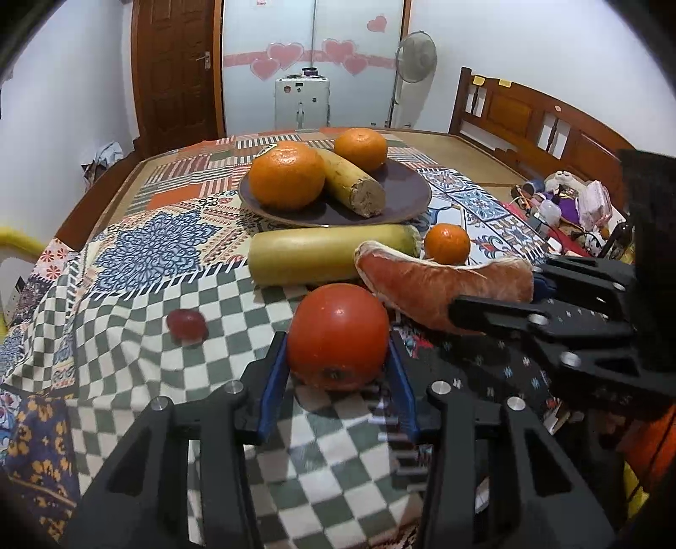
Dragging both straight at the camera, does the fan reach it after the red tomato at [339, 332]? Answer: yes
Suppose the image is mirrored top-to-bottom; is the fan then positioned higher in it than the red tomato at [339, 332]? Answer: no
